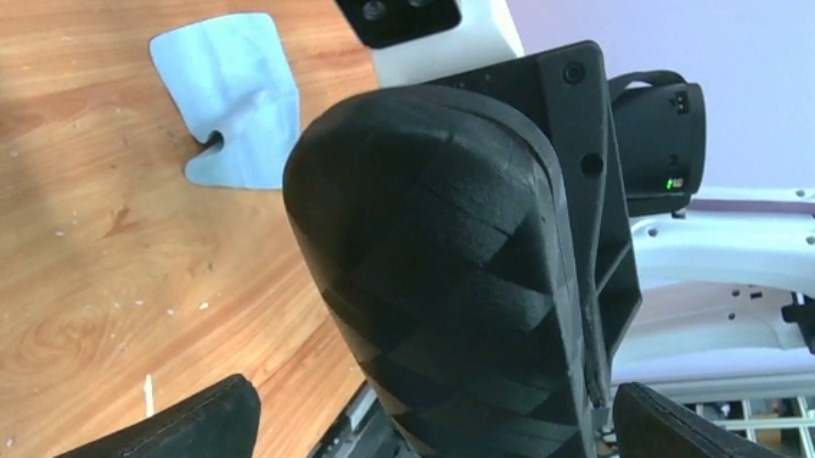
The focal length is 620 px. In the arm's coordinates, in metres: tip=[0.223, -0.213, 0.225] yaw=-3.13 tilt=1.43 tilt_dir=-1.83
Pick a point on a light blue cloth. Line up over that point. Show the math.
Light blue cloth: pixel (220, 58)
Going straight down, the gripper lands at: (432, 379)
Offset right in the image ≈ 0.086 m (measured parallel to the ground, though from here the point appears left of the landing spot)
Offset up in the image ≈ 0.269 m
Image right, in the arm's axes = (cos(yaw), sin(yaw)) = (cos(-3.13), sin(-3.13)) = (-1.000, -0.012)
Image up, in the arm's axes = (-sin(yaw), cos(yaw)) = (0.012, -1.000)
Move = offset right × image right + offset up × image up = 0.086 × (-1.000, -0.012) + 0.269 × (0.012, -1.000) = (-0.083, -0.270) m
Target = tip + move = (0.223, -0.213) + (-0.083, -0.270) = (0.140, -0.483) m
Distance to move = √((-0.083)² + (-0.270)²) = 0.282 m
Already lined up (within 0.02 m)? 0.282 ≥ 0.02, so no
